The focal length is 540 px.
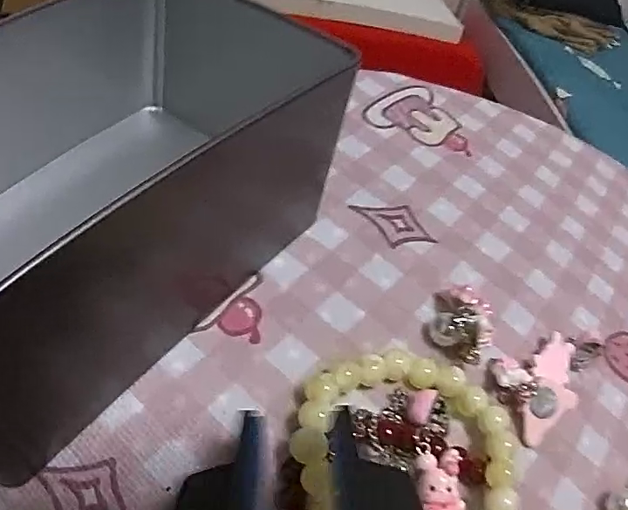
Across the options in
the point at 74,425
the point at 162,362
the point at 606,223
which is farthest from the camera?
the point at 606,223

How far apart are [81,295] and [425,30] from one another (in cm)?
121.2

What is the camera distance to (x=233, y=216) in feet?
0.460

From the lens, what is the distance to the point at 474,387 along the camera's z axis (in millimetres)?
156

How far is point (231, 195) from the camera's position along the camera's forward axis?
0.133m

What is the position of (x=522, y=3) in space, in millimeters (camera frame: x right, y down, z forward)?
(507, -621, 1146)

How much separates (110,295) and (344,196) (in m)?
0.119

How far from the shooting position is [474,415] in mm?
153

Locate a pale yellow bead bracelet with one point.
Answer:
[414,381]

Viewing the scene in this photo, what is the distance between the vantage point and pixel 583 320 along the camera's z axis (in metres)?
0.196

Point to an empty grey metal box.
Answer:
(56,241)

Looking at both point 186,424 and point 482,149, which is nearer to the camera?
point 186,424

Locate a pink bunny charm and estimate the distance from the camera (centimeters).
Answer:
[440, 485], 13.3 centimeters

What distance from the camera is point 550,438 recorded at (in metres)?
0.159

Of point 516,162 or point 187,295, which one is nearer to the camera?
point 187,295

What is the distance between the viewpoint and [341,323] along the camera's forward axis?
0.564ft

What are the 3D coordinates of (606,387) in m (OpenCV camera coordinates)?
(0.111, 0.047, 0.177)

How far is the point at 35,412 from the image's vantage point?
0.106m

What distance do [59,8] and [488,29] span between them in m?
1.311

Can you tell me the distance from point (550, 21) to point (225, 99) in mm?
1242
